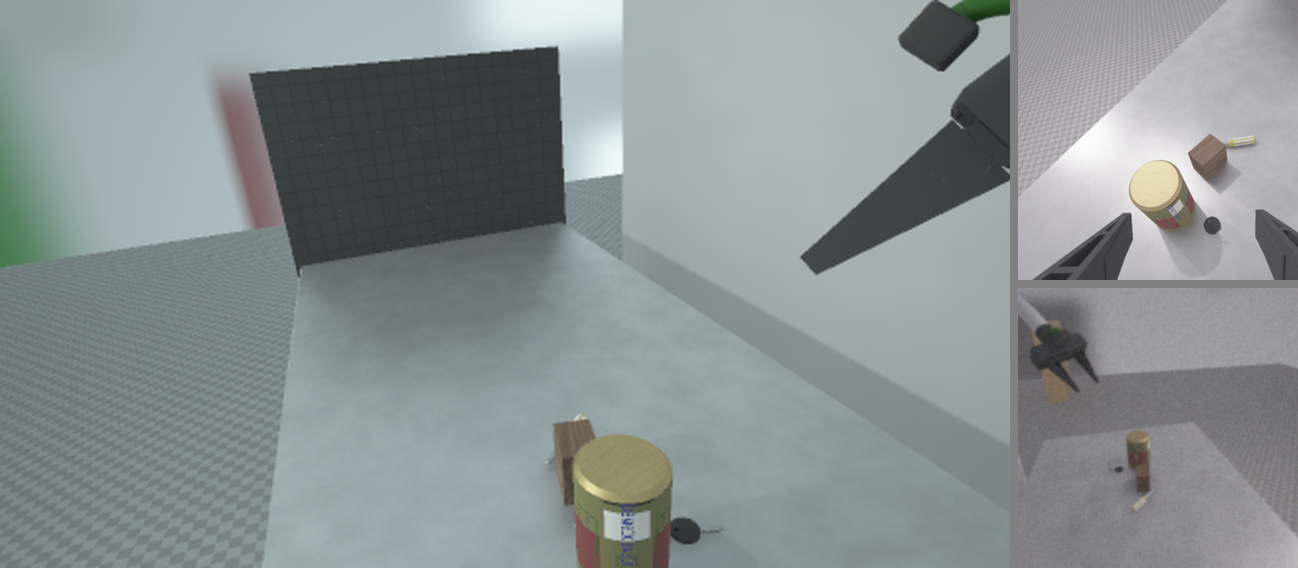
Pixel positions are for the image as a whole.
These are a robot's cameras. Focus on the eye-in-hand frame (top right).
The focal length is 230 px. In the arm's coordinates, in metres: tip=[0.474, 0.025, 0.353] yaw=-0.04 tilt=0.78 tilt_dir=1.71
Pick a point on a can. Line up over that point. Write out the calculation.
Can: at (1163, 195)
Where the gripper would land if lowered straight down: (1226, 276)
Gap right in the image ≈ -0.065 m
Gap up in the image ≈ 0.081 m
Image right, in the arm's axes = (cos(yaw), sin(yaw)) = (cos(-0.04), sin(-0.04)) = (0.999, -0.040)
Image up, in the arm's axes = (-sin(yaw), cos(yaw)) = (0.040, 0.999)
Move = gap right × image right + gap up × image up = -0.065 × (0.999, -0.040) + 0.081 × (0.040, 0.999) = (-0.062, 0.084) m
Target = tip + move = (0.474, 0.025) + (-0.062, 0.084) = (0.412, 0.109) m
Length of the move = √((-0.062)² + 0.084²) = 0.104 m
Lined up already (within 0.02 m)? 0.104 ≥ 0.02, so no
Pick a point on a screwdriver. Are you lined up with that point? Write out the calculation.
Screwdriver: at (1241, 141)
Where the gripper would land if lowered straight down: (1226, 276)
Gap right in the image ≈ 0.049 m
Gap up in the image ≈ 0.215 m
Image right, in the arm's axes = (cos(yaw), sin(yaw)) = (cos(-0.04), sin(-0.04)) = (0.999, -0.040)
Image up, in the arm's axes = (-sin(yaw), cos(yaw)) = (0.040, 0.999)
Move = gap right × image right + gap up × image up = 0.049 × (0.999, -0.040) + 0.215 × (0.040, 0.999) = (0.058, 0.213) m
Target = tip + move = (0.474, 0.025) + (0.058, 0.213) = (0.532, 0.238) m
Length of the move = √(0.058² + 0.213²) = 0.221 m
Lined up (within 0.02 m)? 0.221 ≥ 0.02, so no
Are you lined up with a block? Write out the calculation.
Block: at (1208, 156)
Where the gripper would land if lowered straight down: (1226, 276)
Gap right in the image ≈ -0.010 m
Gap up in the image ≈ 0.164 m
Image right, in the arm's axes = (cos(yaw), sin(yaw)) = (cos(-0.04), sin(-0.04)) = (0.999, -0.040)
Image up, in the arm's axes = (-sin(yaw), cos(yaw)) = (0.040, 0.999)
Move = gap right × image right + gap up × image up = -0.010 × (0.999, -0.040) + 0.164 × (0.040, 0.999) = (-0.003, 0.164) m
Target = tip + move = (0.474, 0.025) + (-0.003, 0.164) = (0.471, 0.189) m
Length of the move = √((-0.003)² + 0.164²) = 0.164 m
Lined up (within 0.02 m)? 0.164 ≥ 0.02, so no
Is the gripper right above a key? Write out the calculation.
Key: at (1214, 227)
Where the gripper would land if lowered straight down: (1226, 276)
Gap right in the image ≈ -0.013 m
Gap up in the image ≈ 0.066 m
Image right, in the arm's axes = (cos(yaw), sin(yaw)) = (cos(-0.04), sin(-0.04)) = (0.999, -0.040)
Image up, in the arm's axes = (-sin(yaw), cos(yaw)) = (0.040, 0.999)
Move = gap right × image right + gap up × image up = -0.013 × (0.999, -0.040) + 0.066 × (0.040, 0.999) = (-0.010, 0.066) m
Target = tip + move = (0.474, 0.025) + (-0.010, 0.066) = (0.464, 0.091) m
Length of the move = √((-0.010)² + 0.066²) = 0.067 m
Lined up (within 0.02 m)? 0.067 ≥ 0.02, so no
